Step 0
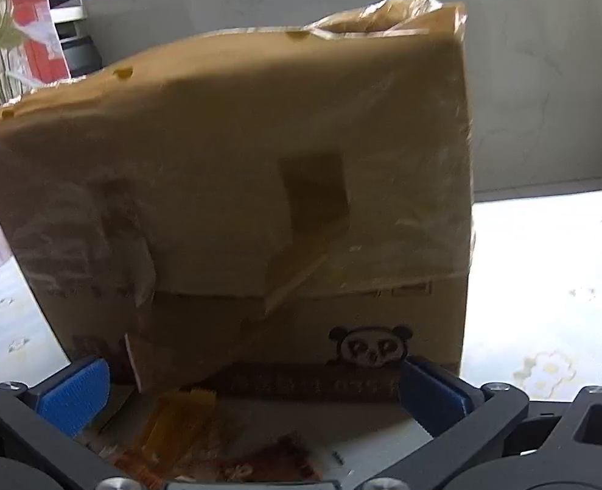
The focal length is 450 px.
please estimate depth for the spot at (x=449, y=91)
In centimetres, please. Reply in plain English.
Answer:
Roughly 16.9 cm from the viewpoint.
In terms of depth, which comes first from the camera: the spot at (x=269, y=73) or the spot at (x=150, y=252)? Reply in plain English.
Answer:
It's the spot at (x=269, y=73).
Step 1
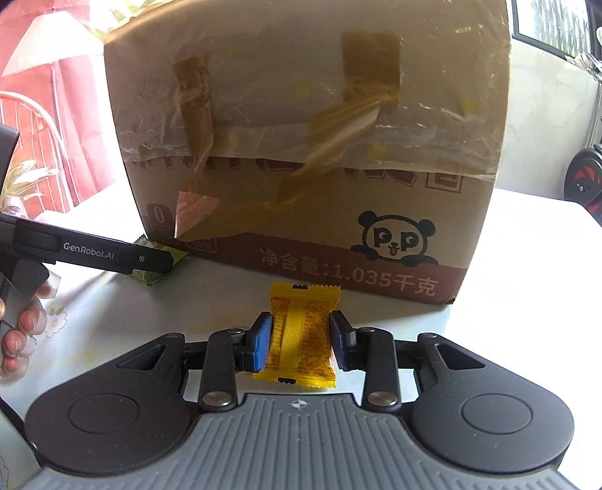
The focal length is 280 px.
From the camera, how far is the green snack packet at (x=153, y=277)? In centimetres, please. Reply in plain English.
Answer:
Roughly 20.8 cm from the viewpoint.
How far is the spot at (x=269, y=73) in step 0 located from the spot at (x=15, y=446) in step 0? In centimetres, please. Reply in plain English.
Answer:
I get 15.8 cm.
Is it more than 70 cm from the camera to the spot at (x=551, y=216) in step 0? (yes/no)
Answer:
no
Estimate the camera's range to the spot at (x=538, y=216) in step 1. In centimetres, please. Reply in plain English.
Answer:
Maybe 27.1 cm.
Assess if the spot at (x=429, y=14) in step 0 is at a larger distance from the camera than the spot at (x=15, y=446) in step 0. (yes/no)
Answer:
yes
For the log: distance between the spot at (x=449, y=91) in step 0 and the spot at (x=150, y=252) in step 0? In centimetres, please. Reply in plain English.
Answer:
16.9 cm
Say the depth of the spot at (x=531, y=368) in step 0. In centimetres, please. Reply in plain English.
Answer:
About 26.4 cm from the camera.
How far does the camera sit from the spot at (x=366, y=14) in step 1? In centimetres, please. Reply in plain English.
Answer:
Depth: 9.2 cm.
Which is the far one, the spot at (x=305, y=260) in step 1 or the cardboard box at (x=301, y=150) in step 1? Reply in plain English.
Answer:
The spot at (x=305, y=260) in step 1 is more distant.
